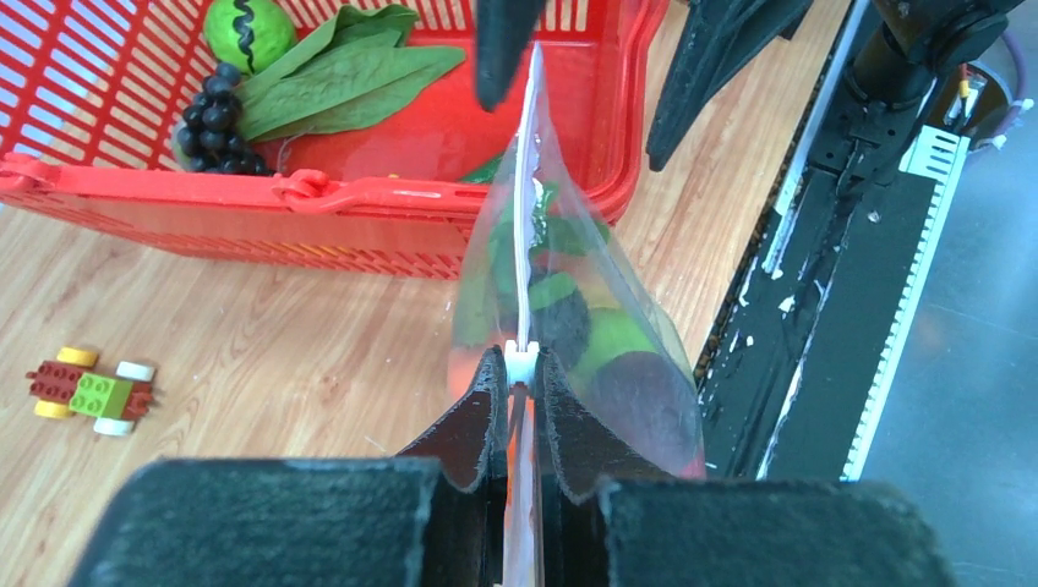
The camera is 44.0 centimetres above the table.
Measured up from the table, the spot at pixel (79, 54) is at 14.7 centimetres.
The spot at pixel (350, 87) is 4.3 centimetres above the table.
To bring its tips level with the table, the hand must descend 29.3 centimetres.
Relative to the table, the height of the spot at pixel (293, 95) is 6.0 centimetres.
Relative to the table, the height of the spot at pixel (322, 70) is 6.1 centimetres.
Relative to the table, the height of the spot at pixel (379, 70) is 3.7 centimetres.
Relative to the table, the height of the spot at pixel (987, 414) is 0.0 centimetres.
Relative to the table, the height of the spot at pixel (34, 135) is 15.2 centimetres.
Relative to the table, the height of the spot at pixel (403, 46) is 1.7 centimetres.
